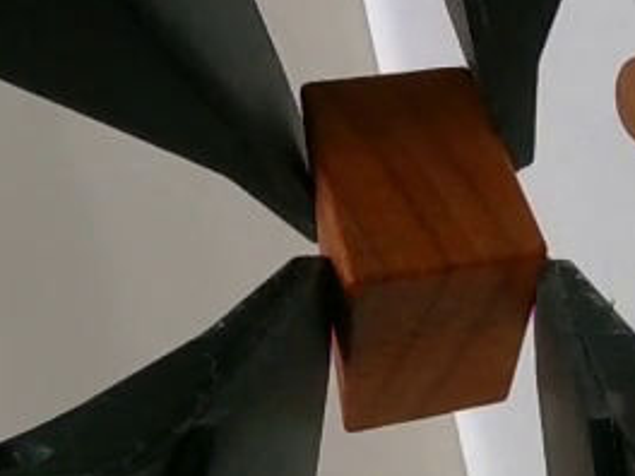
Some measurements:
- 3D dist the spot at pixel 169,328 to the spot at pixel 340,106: 0.497 meters
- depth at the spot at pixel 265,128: 0.139 meters
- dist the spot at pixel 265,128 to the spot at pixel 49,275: 0.504 meters
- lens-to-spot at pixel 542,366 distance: 0.134 meters
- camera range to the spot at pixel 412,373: 0.149 meters
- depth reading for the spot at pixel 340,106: 0.151 meters
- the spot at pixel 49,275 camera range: 0.616 meters
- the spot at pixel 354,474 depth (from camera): 0.660 meters
